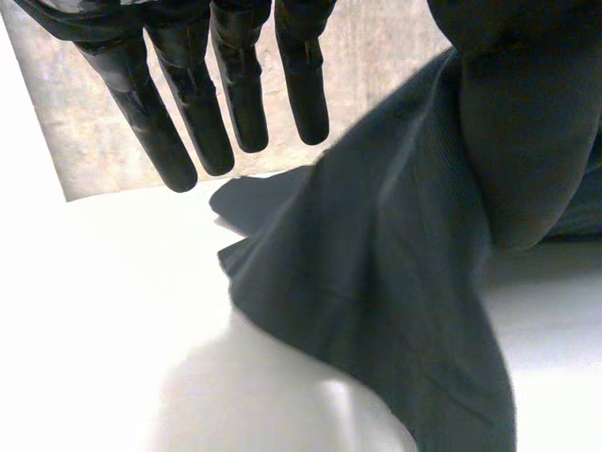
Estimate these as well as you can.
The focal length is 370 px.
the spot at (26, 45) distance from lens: 24 inches
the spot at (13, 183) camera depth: 22 inches
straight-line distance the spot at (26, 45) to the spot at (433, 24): 27 inches
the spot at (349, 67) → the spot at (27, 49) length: 21 inches
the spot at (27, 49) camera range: 24 inches
